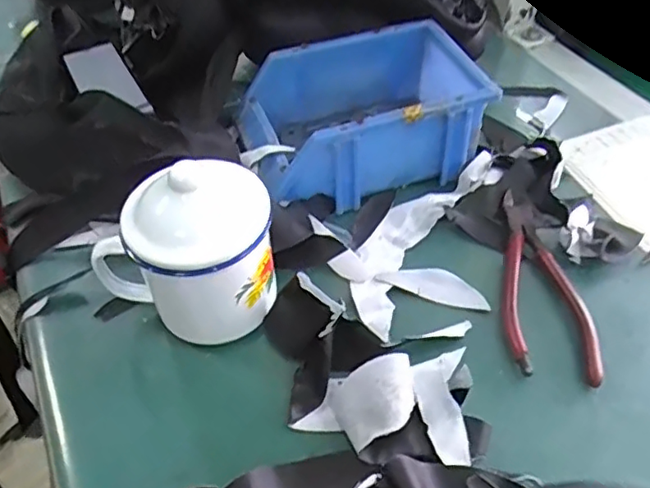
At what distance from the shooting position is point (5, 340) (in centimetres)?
45.2

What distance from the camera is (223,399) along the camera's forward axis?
14.52 inches

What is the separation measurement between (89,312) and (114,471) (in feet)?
0.394

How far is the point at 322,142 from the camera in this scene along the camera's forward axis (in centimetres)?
42.0

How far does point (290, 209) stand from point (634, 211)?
25.7 cm

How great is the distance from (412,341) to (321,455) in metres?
0.089

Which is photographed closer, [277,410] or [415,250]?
[277,410]

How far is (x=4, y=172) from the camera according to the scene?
518 millimetres

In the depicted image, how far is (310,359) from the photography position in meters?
0.370

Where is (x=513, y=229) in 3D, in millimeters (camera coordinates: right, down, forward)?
(134, -10, 438)

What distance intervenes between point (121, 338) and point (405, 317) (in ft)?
0.606

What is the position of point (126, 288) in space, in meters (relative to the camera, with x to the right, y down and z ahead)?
(-0.129, 0.029, 0.401)

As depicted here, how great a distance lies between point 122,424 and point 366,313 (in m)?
0.163

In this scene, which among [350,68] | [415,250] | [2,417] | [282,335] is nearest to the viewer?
[282,335]

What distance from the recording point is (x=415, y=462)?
1.030 feet

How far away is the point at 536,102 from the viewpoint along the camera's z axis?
55.6 cm

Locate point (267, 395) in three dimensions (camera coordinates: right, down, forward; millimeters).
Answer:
(-34, 91, 368)

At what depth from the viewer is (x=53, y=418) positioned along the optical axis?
37.0cm

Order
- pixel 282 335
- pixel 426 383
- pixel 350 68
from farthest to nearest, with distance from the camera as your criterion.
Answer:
pixel 350 68
pixel 282 335
pixel 426 383

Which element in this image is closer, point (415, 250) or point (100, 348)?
point (100, 348)

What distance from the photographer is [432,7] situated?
517 mm

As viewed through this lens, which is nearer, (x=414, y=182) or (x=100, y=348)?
(x=100, y=348)

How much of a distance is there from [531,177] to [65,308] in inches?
14.02
